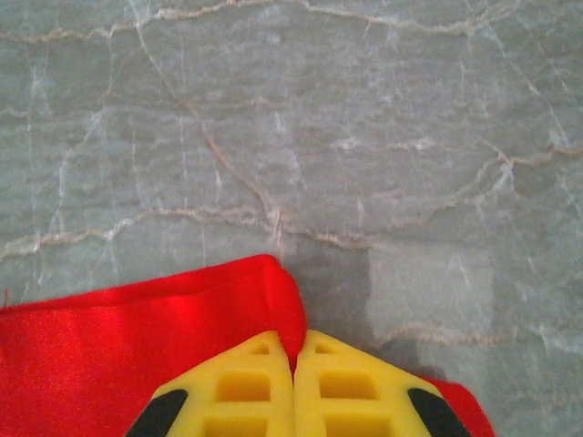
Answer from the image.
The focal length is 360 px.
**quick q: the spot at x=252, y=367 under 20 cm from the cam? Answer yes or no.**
yes

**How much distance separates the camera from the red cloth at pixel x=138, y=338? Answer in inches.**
roughly 3.9 in

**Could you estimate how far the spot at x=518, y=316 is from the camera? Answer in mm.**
roughly 96 mm

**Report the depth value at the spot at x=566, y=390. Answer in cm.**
roughly 9.3 cm

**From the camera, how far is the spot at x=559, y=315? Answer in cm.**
roughly 9.6 cm

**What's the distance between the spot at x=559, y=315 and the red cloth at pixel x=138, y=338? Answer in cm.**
roughly 11.6 cm

